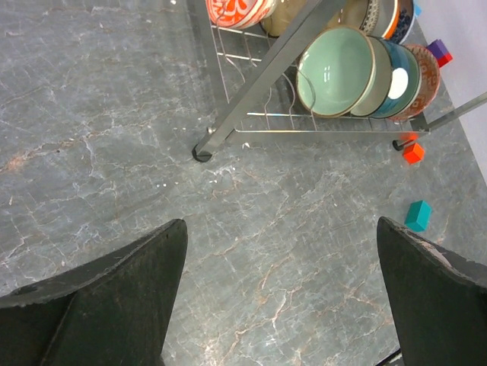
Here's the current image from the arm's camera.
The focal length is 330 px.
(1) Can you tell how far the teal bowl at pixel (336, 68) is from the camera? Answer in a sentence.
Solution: It's about 45.6 cm away.
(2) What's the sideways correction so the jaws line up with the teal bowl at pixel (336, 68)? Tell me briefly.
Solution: About 7.7 cm right.
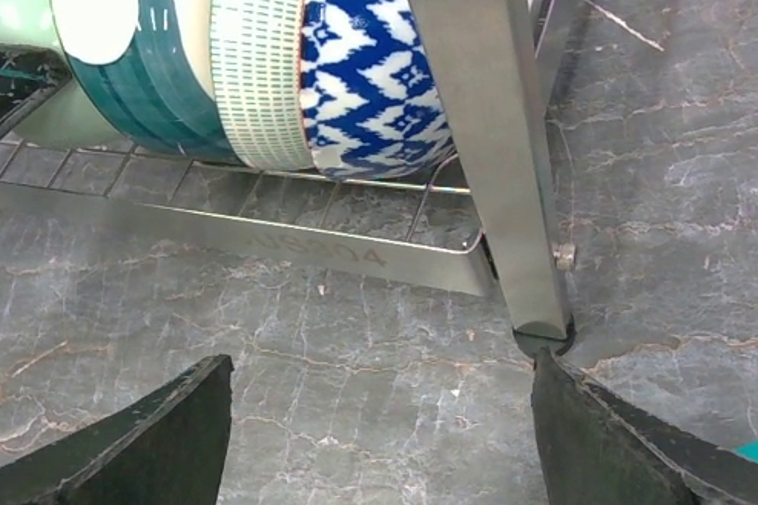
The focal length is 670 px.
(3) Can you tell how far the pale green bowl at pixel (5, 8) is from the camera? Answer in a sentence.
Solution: It's about 23.0 cm away.
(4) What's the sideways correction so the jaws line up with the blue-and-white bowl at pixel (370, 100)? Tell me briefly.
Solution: About 0.4 cm left.
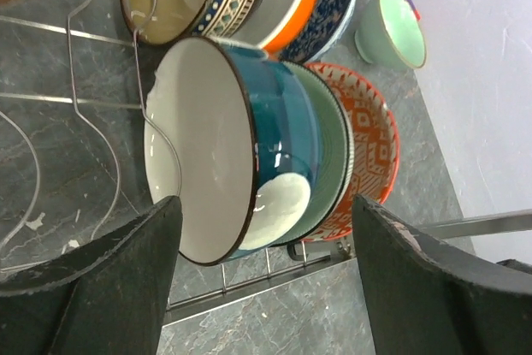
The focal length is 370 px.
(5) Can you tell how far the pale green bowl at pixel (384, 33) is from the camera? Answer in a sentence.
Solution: It's about 46.3 cm away.
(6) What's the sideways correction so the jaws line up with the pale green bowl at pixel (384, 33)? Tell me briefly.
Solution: About 15.0 cm right.
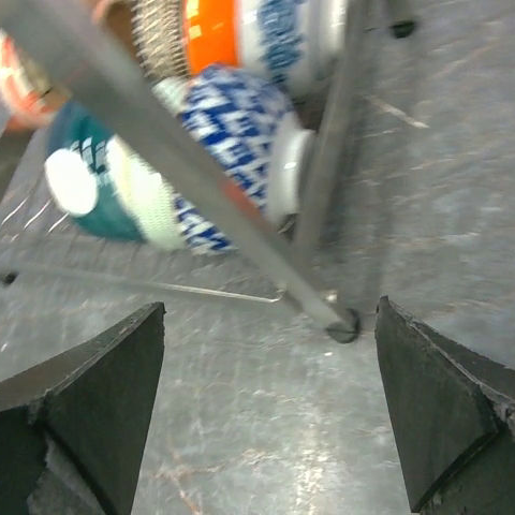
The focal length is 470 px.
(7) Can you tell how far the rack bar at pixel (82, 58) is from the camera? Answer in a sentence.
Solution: It's about 10.7 cm away.
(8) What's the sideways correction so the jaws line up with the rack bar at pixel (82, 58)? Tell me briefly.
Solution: About 4.3 cm left.
